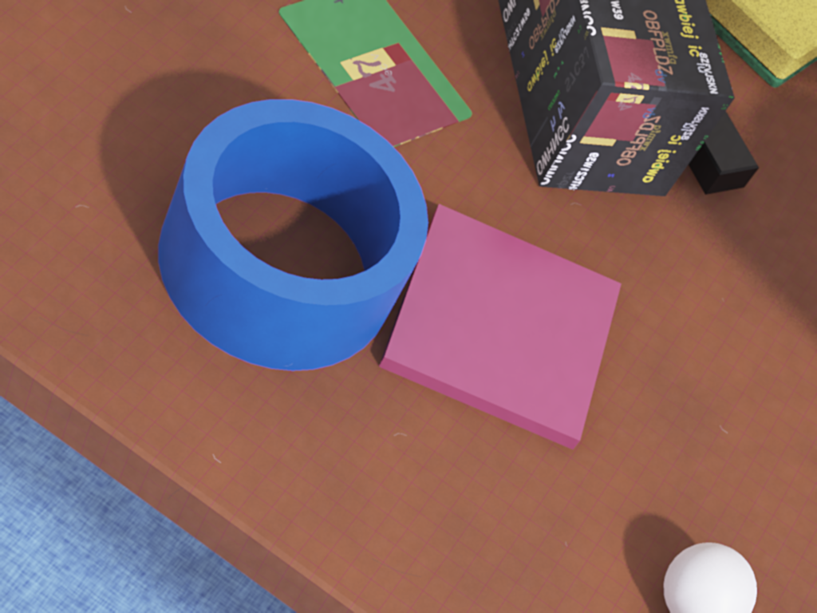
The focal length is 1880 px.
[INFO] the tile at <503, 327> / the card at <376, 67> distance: 15 cm
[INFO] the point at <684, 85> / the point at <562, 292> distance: 10 cm
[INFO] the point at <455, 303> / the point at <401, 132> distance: 9 cm
